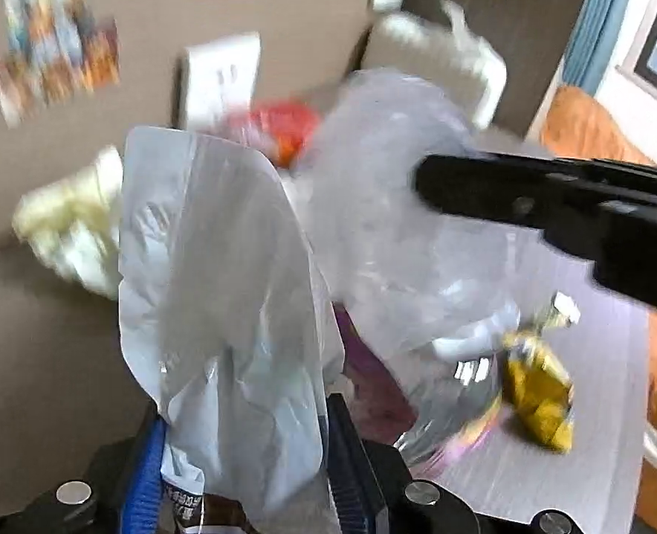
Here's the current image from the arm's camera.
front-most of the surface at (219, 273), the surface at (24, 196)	The surface at (219, 273).
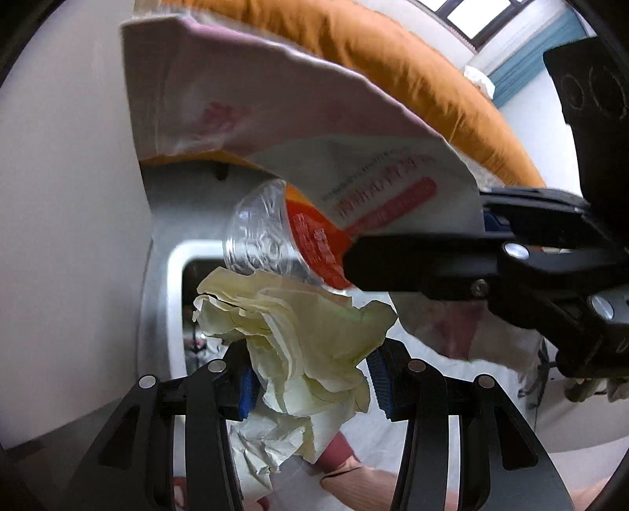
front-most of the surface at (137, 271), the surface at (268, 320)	The surface at (268, 320).
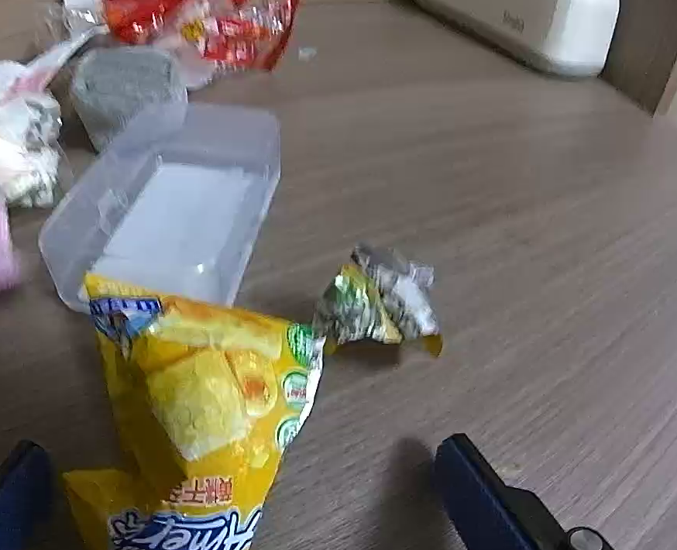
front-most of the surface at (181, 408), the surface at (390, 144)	The surface at (181, 408).
